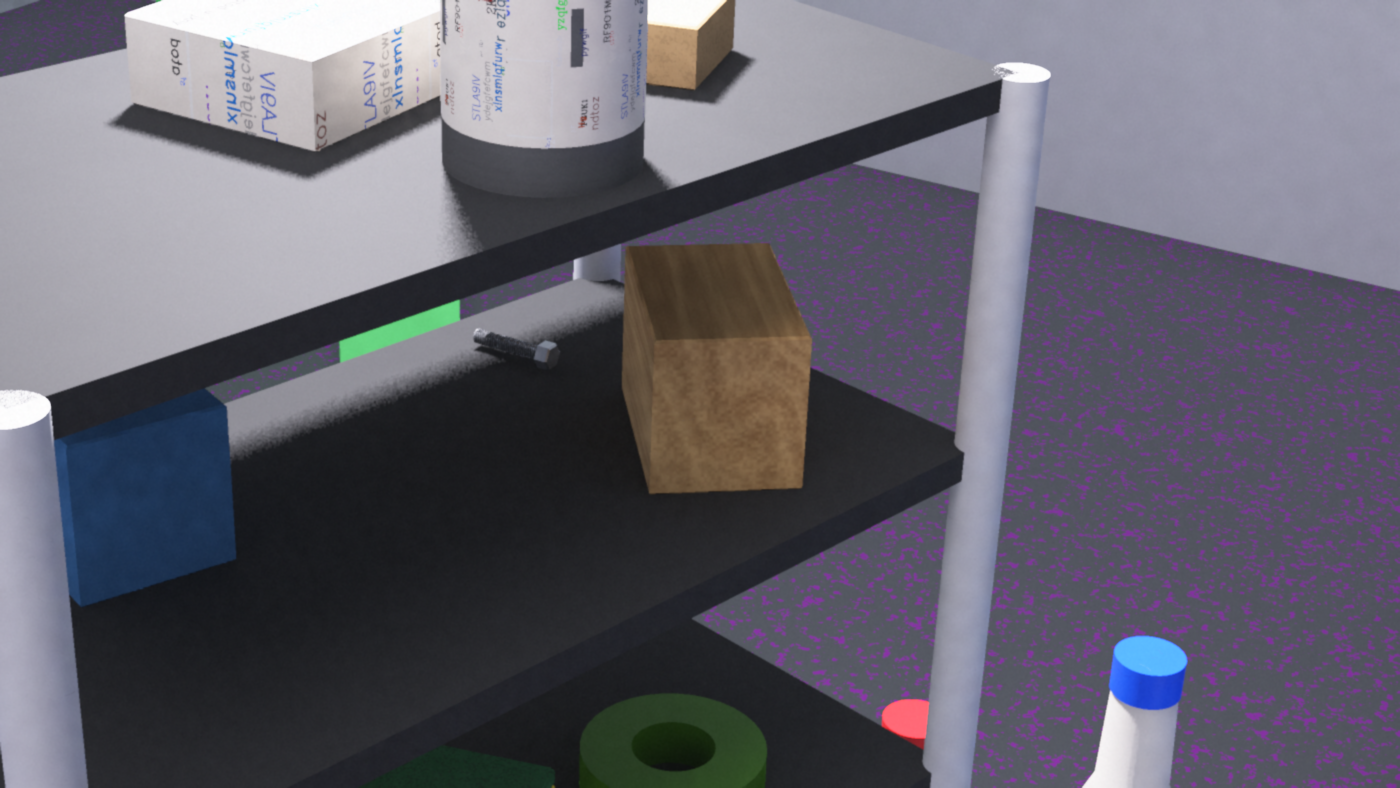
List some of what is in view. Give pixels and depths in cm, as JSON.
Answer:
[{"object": "bolt", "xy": [534, 352], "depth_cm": 87.2}]

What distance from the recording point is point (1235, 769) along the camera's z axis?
260.7cm

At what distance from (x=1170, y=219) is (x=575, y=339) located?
325.2 cm

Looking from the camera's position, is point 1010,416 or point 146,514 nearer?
point 146,514

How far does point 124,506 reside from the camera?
70.5 cm

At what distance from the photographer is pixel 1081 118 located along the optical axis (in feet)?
13.221

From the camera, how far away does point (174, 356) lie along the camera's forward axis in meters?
0.553

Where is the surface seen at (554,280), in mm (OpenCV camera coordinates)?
(-239, -186, 3760)

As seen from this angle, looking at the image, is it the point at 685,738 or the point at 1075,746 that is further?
the point at 1075,746

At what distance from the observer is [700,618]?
285.0cm

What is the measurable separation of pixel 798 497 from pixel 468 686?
0.524 ft

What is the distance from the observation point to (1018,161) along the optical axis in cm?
77.3

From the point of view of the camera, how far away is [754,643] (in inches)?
110.40

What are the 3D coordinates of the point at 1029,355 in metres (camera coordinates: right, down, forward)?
(0.514, -0.060, 3.573)

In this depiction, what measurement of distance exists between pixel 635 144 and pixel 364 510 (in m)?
0.182

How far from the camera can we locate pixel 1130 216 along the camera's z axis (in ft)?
13.299

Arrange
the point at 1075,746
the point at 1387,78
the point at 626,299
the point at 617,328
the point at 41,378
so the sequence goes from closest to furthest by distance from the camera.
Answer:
the point at 41,378 < the point at 626,299 < the point at 617,328 < the point at 1075,746 < the point at 1387,78

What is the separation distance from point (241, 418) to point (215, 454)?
0.111m
